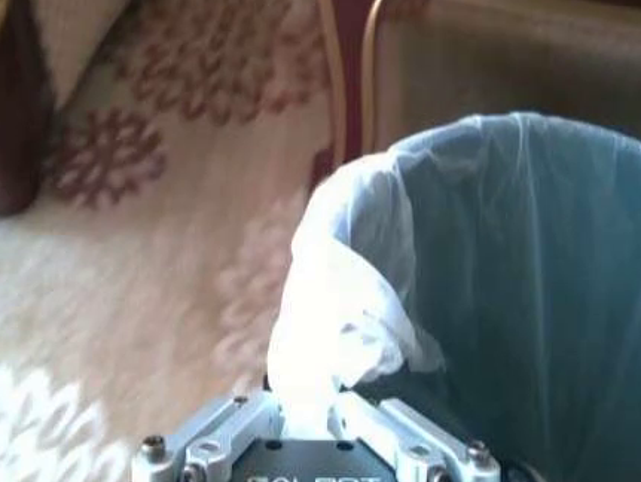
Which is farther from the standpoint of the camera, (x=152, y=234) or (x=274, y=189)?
(x=274, y=189)

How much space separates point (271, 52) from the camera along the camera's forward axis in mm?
1101

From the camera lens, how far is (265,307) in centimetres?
69.7

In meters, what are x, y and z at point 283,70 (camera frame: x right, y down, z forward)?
(-0.086, -0.286, 1.066)

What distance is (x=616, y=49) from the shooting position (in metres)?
0.671

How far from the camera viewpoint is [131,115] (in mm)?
903

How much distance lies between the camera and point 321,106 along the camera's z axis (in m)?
1.008

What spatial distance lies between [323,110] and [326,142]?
84 millimetres

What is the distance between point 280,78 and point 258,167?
247 millimetres

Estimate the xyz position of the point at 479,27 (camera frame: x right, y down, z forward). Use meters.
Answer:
(0.211, -0.216, 0.664)

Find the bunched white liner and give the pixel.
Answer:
[342, 310]

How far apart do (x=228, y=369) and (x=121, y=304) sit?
17.2cm

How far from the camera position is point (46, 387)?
576 mm

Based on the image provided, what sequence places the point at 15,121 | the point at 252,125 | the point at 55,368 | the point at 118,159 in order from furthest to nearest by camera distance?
the point at 252,125
the point at 118,159
the point at 15,121
the point at 55,368

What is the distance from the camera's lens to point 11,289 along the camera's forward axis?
2.116 ft

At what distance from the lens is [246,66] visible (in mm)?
1056

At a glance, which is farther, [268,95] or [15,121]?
[268,95]

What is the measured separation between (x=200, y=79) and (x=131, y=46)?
18.2 centimetres
